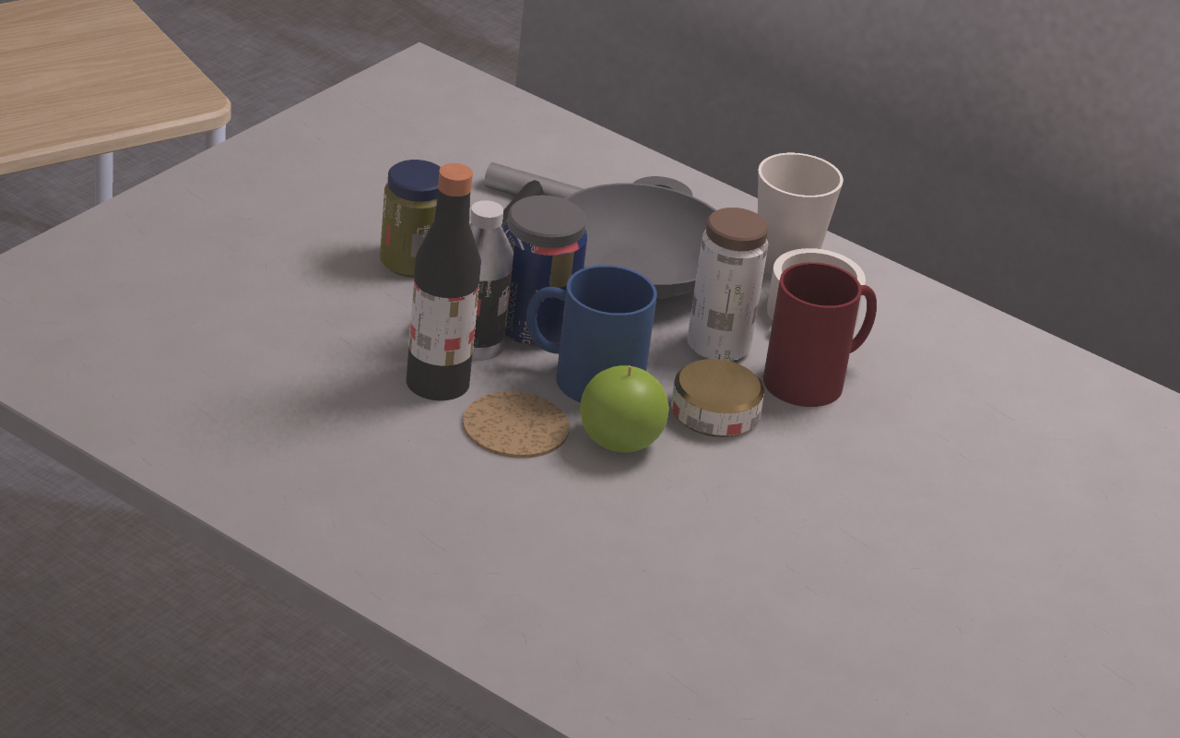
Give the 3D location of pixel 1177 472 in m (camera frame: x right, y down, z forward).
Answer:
(0.555, 0.098, 2.559)

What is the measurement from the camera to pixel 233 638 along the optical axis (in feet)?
11.854

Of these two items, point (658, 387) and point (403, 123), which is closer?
point (658, 387)

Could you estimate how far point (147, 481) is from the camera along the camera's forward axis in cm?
238.7

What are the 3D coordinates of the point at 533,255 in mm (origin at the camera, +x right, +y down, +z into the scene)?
(-53, -106, 2558)

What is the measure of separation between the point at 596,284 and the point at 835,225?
2.063ft

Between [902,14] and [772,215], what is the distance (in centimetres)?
35.6

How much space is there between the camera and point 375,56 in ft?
16.297

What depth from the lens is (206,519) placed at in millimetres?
2352

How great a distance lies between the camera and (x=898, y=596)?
7.754 ft

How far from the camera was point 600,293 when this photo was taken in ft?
8.442

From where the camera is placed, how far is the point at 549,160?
9.563ft

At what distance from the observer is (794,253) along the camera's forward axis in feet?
8.921

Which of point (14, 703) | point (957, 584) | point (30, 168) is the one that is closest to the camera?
point (957, 584)

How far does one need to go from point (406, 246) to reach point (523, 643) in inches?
21.81

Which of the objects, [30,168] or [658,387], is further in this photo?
[30,168]

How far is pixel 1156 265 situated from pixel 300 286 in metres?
0.914

